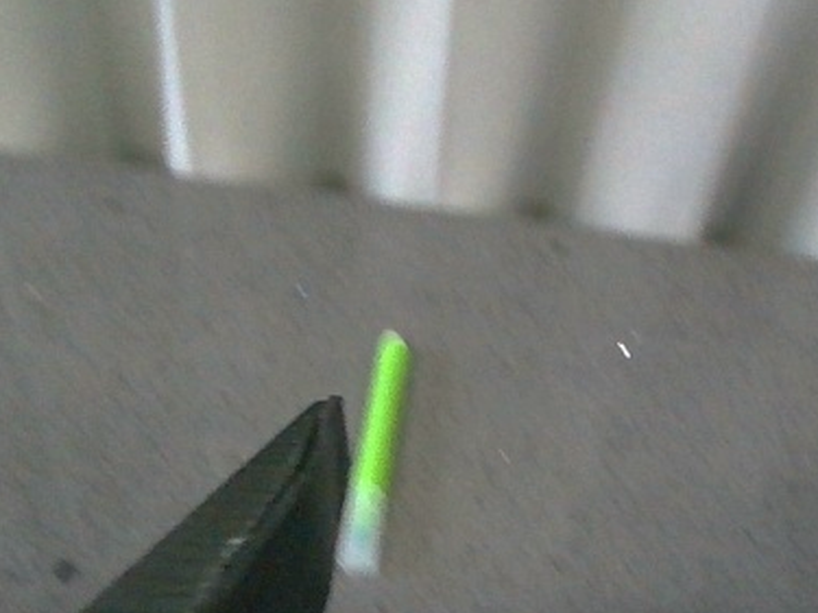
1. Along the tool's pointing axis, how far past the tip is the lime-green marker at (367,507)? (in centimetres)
About 21.9 cm.
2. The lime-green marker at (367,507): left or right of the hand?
Left, as far as I can tell.
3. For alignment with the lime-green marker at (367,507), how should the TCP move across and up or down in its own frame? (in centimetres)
It's 8.0 cm left and 24.1 cm down.
